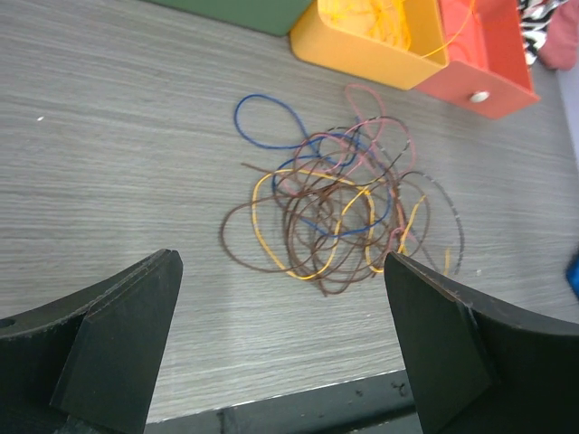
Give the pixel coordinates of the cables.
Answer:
(336, 212)

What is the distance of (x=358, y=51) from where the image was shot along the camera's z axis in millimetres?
369

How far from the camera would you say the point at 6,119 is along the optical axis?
0.792ft

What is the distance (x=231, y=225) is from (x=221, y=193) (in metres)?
0.03

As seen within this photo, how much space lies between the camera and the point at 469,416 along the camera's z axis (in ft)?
0.27

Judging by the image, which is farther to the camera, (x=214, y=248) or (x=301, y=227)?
(x=301, y=227)

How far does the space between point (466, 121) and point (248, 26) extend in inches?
13.35

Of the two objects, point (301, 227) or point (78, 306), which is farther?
point (301, 227)

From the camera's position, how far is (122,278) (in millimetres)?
107

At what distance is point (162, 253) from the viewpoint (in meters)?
0.14

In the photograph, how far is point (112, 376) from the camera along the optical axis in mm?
92

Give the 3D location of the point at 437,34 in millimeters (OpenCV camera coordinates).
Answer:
(176, -221, 421)

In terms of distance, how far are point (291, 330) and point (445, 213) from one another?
256mm

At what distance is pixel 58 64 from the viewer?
264 millimetres

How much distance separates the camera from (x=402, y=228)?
0.40 meters

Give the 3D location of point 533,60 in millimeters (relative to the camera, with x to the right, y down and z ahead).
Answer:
(434, -284, 628)

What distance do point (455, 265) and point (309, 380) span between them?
0.24 metres

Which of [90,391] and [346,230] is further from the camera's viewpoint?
[346,230]
